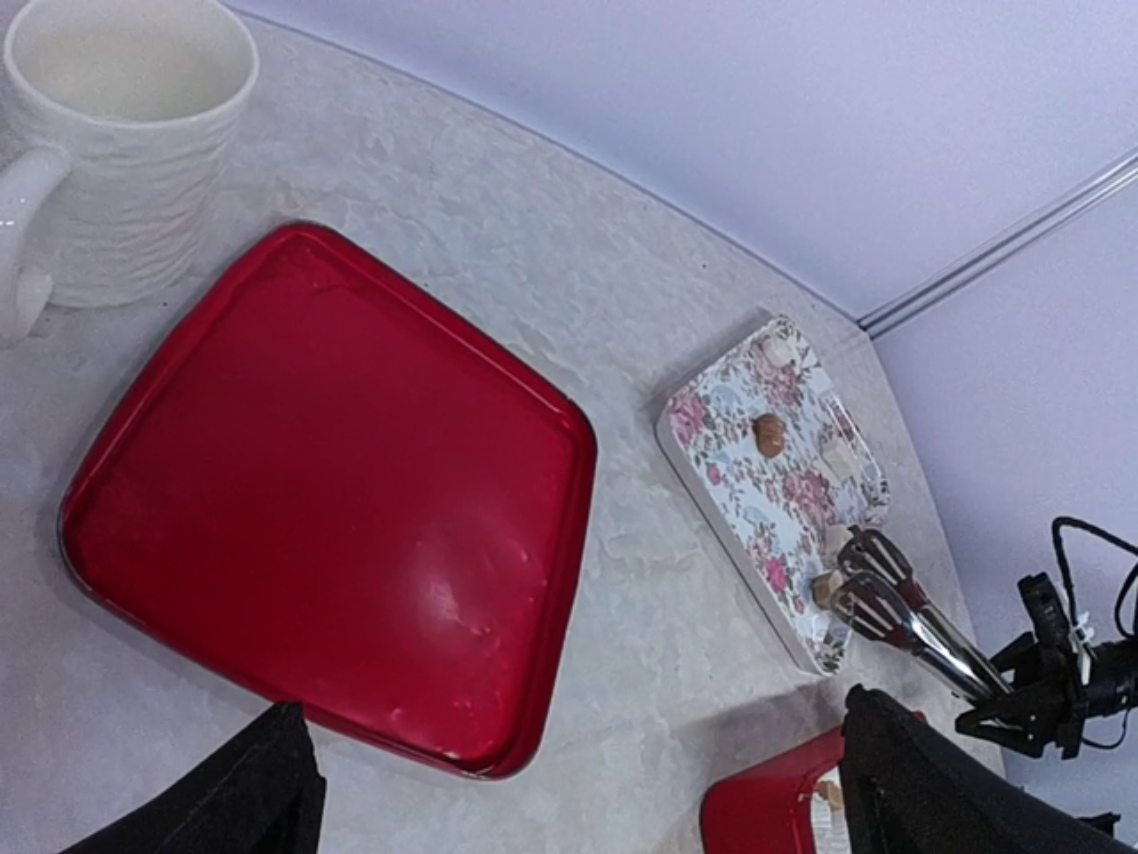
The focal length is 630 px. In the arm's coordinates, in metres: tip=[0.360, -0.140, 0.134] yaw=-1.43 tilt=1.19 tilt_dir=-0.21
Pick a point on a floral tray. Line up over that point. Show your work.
Floral tray: pixel (729, 467)
Where the gripper would land: (326, 760)
Offset right in the picture ≈ 0.236 m
Offset up in the picture ≈ 0.198 m
Picture right, in the arm's axes = (cos(yaw), sin(yaw)) = (cos(-1.43), sin(-1.43)) = (0.140, -0.990)
Picture up, in the arm's axes = (-sin(yaw), cos(yaw)) = (0.990, 0.140)
Move = offset right * picture right + offset up * picture up = 0.236 * (0.140, -0.990) + 0.198 * (0.990, 0.140) = (0.229, -0.206) m
Goal = tip + move = (0.360, -0.140) + (0.229, -0.206) = (0.589, -0.346) m
Distance to move = sqrt(0.229^2 + (-0.206)^2) = 0.308 m
Lined up before moving (within 0.02 m)? 0.308 >= 0.02, so no
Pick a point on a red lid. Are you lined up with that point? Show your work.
Red lid: pixel (338, 490)
Where the gripper would land: (326, 760)
Offset right in the picture ≈ -0.009 m
Offset up in the picture ≈ 0.098 m
Picture right, in the arm's axes = (cos(yaw), sin(yaw)) = (cos(-1.43), sin(-1.43)) = (0.140, -0.990)
Picture up, in the arm's axes = (-sin(yaw), cos(yaw)) = (0.990, 0.140)
Move = offset right * picture right + offset up * picture up = -0.009 * (0.140, -0.990) + 0.098 * (0.990, 0.140) = (0.096, 0.023) m
Goal = tip + move = (0.360, -0.140) + (0.096, 0.023) = (0.456, -0.117) m
Distance to move = sqrt(0.096^2 + 0.023^2) = 0.099 m
Lined up (within 0.02 m)? 0.099 >= 0.02, so no
